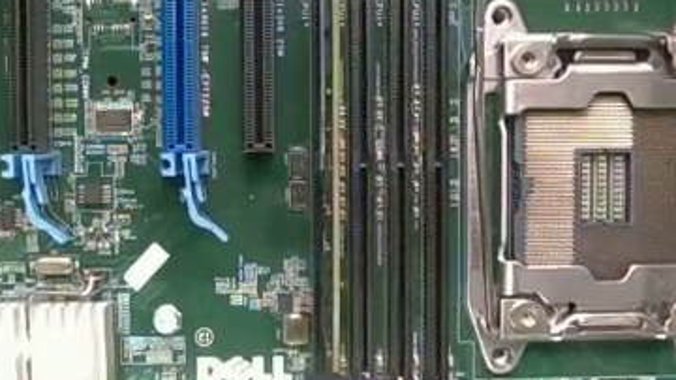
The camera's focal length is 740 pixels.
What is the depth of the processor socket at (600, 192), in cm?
20.1
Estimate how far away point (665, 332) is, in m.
0.202
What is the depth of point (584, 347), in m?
0.207
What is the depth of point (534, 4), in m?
0.204
